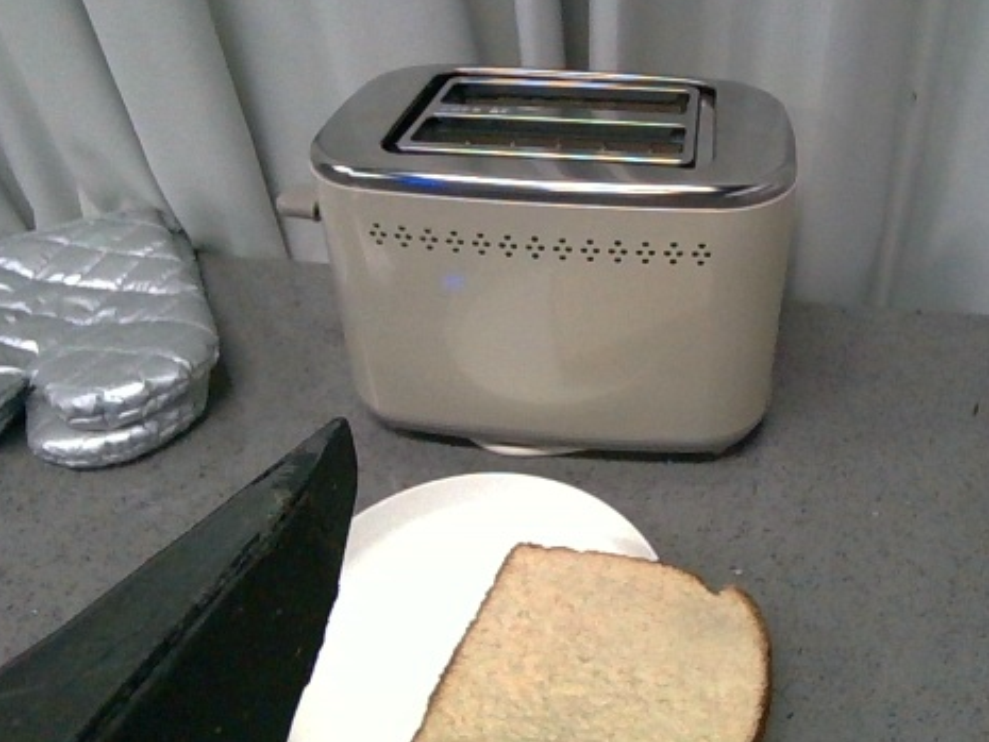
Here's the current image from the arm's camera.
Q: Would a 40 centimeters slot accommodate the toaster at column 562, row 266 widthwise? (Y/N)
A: Y
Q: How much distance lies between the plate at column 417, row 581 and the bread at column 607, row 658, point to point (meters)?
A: 0.115 meters
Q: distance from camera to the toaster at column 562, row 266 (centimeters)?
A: 41.8 centimeters
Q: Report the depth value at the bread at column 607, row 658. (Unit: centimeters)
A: 35.5 centimeters
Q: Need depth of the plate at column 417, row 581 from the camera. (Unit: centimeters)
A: 42.0 centimeters
